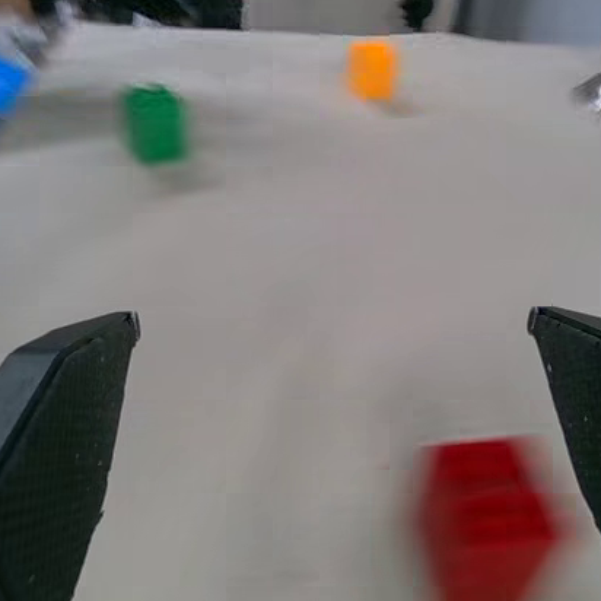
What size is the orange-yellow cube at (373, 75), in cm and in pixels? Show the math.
True size ≈ 4.7 cm
Edge pixels: (373, 41), (373, 99)
Apparent size = 99 - 41 = 58 px
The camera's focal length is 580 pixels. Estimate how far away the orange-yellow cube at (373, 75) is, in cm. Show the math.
Distance = focal length · true size / apparent size = 580 · 4.7 / 58 = 47.0 cm
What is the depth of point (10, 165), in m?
0.359
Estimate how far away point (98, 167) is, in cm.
36.5
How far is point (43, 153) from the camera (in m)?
0.374
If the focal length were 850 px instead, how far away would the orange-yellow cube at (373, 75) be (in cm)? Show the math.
Distance = focal length · true size / apparent size = 850 · 4.7 / 58 = 68.9 cm
